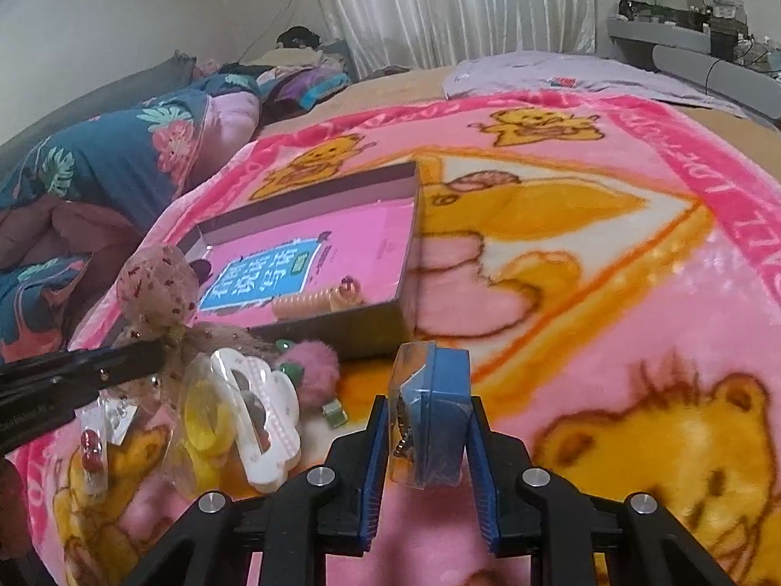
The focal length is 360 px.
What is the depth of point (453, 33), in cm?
198.6
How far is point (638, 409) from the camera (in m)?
0.15
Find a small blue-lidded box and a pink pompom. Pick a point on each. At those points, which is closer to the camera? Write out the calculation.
Small blue-lidded box: pixel (429, 392), depth ≈ 10.3 cm
Pink pompom: pixel (317, 360), depth ≈ 19.2 cm
Compare the depths: 10.3 < 19.2
Closer: small blue-lidded box
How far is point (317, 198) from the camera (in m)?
0.38
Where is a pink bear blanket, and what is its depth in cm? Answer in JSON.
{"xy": [657, 320], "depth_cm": 18.9}
